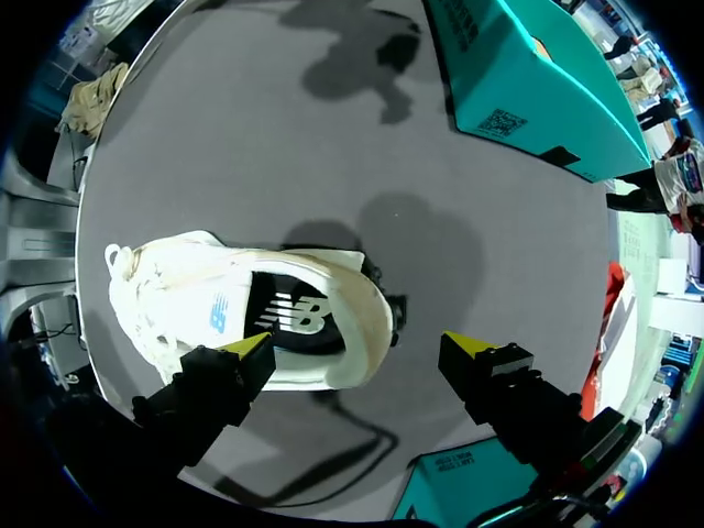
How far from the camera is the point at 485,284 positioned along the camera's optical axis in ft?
0.70

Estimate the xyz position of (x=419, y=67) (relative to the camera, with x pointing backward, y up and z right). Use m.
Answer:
(-0.212, 0.228, 0.077)

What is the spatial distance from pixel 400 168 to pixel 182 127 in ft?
0.89

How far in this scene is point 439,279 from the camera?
8.27 inches

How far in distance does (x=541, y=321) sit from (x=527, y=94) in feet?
0.84

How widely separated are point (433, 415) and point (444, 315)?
0.12m

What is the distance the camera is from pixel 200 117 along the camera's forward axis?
19.9 cm

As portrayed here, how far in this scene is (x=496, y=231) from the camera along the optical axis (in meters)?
0.21

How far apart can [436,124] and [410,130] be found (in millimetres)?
32

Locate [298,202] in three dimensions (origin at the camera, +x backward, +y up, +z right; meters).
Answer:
(-0.205, 0.046, -0.053)

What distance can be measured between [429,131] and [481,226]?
11.1cm

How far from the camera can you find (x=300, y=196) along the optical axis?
0.20 metres

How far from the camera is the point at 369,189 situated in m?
0.21

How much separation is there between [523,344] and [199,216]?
0.40 m

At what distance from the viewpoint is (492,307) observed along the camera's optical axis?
213 mm

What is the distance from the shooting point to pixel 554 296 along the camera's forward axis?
218mm

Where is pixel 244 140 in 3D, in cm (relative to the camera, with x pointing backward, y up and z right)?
(-20.2, 11.8, -11.7)

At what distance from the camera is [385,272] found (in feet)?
0.68
